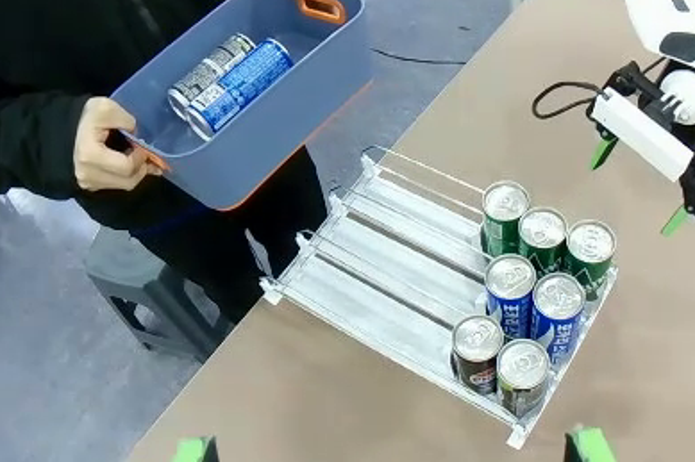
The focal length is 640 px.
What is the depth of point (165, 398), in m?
1.753
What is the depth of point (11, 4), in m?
0.588
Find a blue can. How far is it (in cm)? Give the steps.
Pixel: (560, 298)
Edges: (533, 318), (581, 321)
Size in the image = sqrt((581 - 533)**2 + (321 - 318)**2) = 48 px
True size ~ 4.8 cm
Distance from the camera = focal length * true size / size in the image = 640 * 4.8 / 48 = 64.0 cm
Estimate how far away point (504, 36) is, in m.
1.020
